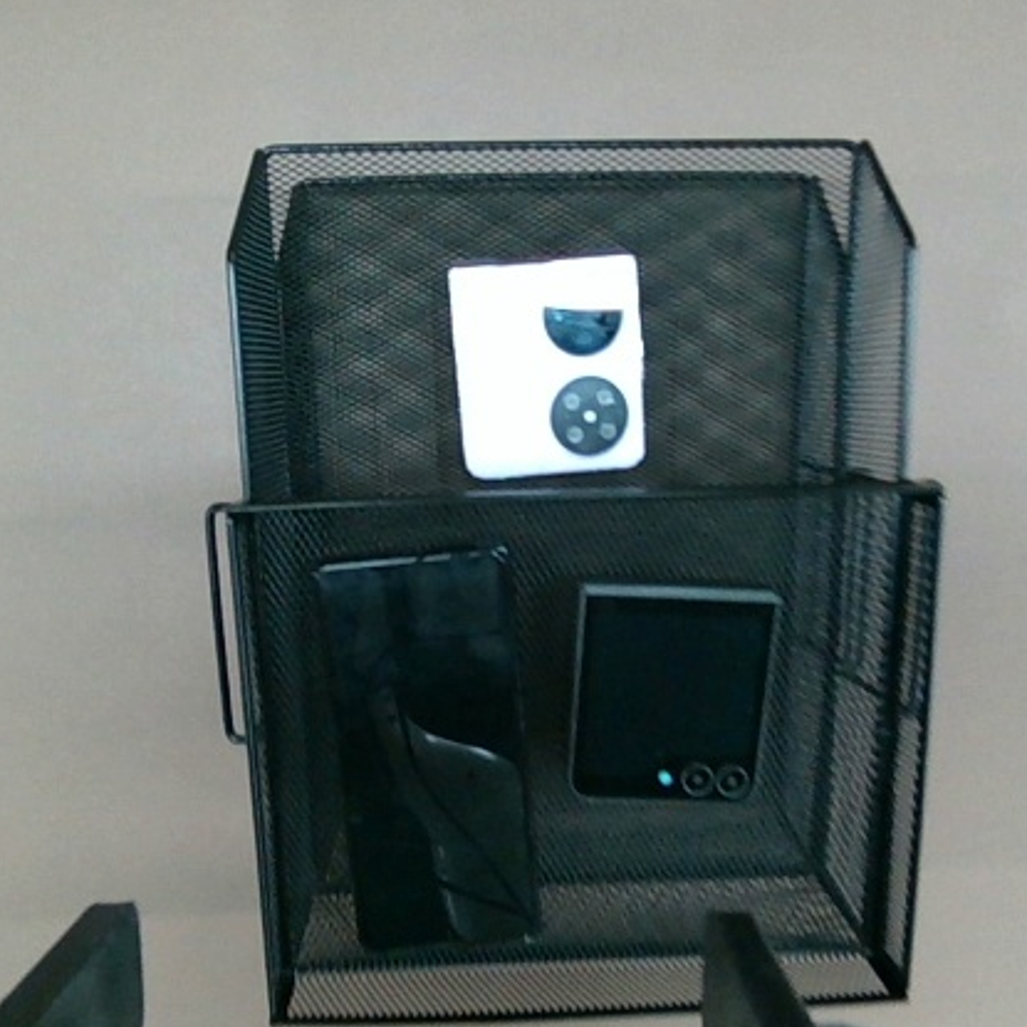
Estimate the distance from the camera to the squarish black folded phone at (674, 694).
(A) 22 centimetres (B) 14 centimetres (C) 36 centimetres (D) 58 centimetres
(C)
please estimate depth for the long glossy black slab phone at (426, 746)
(A) 66 centimetres (B) 36 centimetres (C) 220 centimetres (D) 120 centimetres
(B)
Estimate the squarish black folded phone at (674, 694)'s real width, not how big it looks in the image.
(A) 7 centimetres (B) 11 centimetres
(A)
